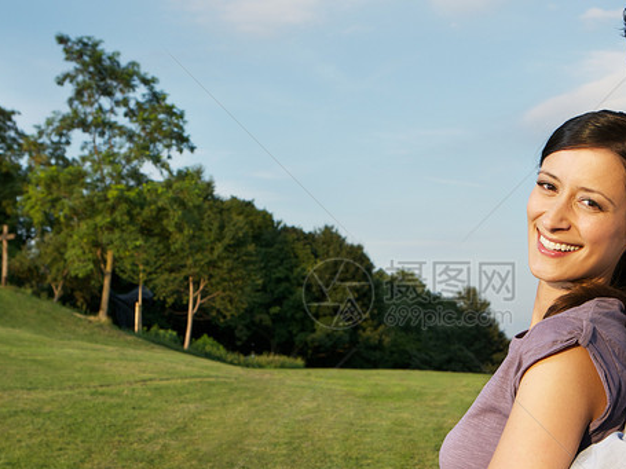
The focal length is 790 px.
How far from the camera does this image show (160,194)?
30.6 meters

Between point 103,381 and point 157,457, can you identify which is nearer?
point 157,457

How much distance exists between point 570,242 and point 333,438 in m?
8.13

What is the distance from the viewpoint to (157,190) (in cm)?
3072

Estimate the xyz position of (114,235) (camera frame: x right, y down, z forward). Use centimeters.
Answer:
(-719, 11, 3011)

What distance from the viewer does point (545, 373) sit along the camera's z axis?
58.5 inches

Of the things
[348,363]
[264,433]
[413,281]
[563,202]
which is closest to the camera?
[563,202]

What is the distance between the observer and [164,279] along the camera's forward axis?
1392 inches

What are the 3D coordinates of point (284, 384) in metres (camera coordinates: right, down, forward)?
(-0.52, 2.76, 14.43)

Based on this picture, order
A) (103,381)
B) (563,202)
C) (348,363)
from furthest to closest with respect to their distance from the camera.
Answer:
(348,363), (103,381), (563,202)

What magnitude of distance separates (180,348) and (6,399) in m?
19.5

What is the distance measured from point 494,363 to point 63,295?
3911 centimetres

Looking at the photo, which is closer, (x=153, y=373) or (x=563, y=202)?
(x=563, y=202)

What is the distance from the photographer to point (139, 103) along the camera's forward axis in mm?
31386

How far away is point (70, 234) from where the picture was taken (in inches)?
1227

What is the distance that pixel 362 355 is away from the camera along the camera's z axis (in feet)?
129

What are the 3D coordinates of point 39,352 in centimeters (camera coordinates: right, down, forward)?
(-513, 227, 1549)

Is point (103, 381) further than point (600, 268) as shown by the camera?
Yes

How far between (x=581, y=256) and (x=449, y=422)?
9.33 m

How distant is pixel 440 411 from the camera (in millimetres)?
11684

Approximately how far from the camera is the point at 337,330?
40386 mm

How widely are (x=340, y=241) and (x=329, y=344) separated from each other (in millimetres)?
6090

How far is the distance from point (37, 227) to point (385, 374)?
2250 centimetres
